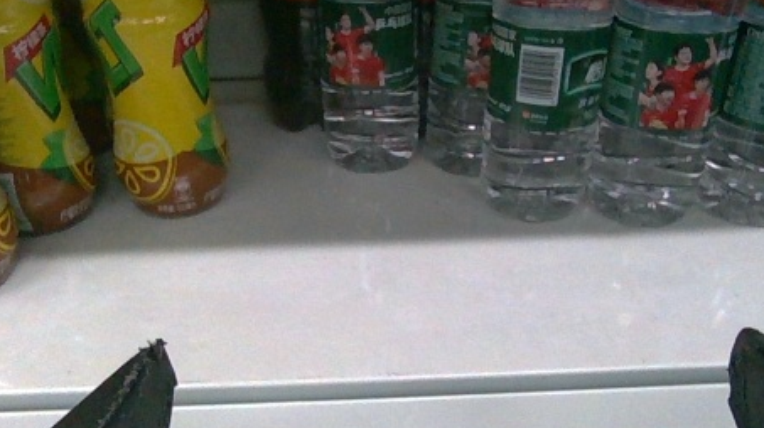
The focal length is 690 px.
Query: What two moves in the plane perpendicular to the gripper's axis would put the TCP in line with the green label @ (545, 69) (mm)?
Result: Aligning the claw with the green label @ (545, 69) in the gripper's own frame takes 74 mm right and 42 mm down.
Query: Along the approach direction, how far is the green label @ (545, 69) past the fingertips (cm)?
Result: Projected onto the approach axis, the distance from the fingertips to the green label @ (545, 69) comes to 27.2 cm.
